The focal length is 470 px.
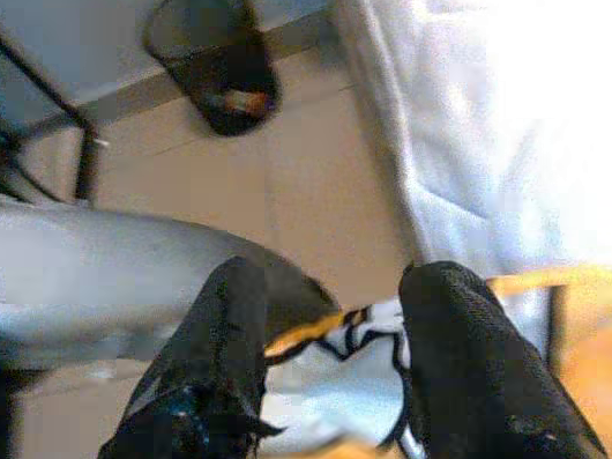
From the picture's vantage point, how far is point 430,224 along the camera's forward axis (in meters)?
0.271

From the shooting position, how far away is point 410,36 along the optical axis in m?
0.305

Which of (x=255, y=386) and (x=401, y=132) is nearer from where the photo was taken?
(x=255, y=386)

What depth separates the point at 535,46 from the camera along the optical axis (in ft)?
0.771

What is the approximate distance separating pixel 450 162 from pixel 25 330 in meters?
0.260

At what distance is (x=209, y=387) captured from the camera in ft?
0.206

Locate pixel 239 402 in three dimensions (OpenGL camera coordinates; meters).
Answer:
(-0.010, -0.025, -0.065)

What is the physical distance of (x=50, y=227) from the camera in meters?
0.283

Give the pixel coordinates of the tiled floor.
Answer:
(313, 168)

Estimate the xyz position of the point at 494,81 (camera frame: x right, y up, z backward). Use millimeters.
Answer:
(99, 77, -243)

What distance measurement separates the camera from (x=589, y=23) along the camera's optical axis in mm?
223

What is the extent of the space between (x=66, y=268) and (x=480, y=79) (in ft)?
0.865

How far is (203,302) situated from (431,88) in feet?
0.778

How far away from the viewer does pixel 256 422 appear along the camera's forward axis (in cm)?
6.8

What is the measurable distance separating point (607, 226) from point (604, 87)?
6.9cm

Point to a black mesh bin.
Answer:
(216,52)

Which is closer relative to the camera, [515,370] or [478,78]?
[515,370]

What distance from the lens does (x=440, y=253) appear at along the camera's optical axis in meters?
0.260

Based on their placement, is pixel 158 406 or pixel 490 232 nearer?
pixel 158 406
